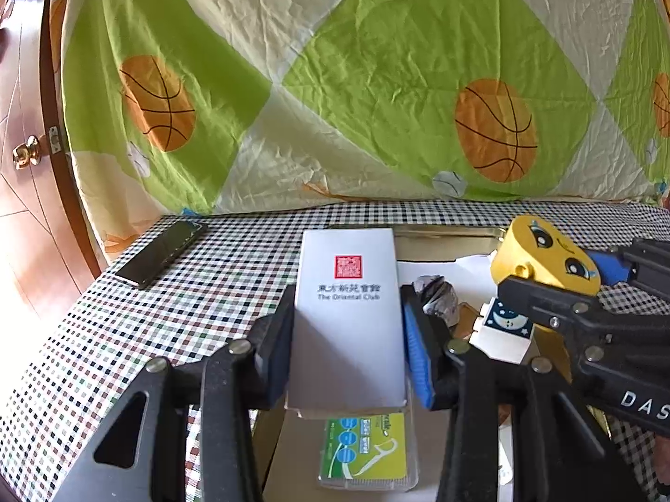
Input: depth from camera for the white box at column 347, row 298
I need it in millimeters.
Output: 103 mm
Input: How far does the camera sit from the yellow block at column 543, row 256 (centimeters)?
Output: 11.2 cm
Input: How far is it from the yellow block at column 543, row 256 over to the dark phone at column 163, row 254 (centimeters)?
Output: 41.0 cm
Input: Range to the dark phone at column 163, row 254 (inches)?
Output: 13.0 in
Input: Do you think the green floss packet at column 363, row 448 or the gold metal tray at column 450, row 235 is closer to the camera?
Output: the green floss packet
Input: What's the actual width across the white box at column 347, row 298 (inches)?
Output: 1.5 in
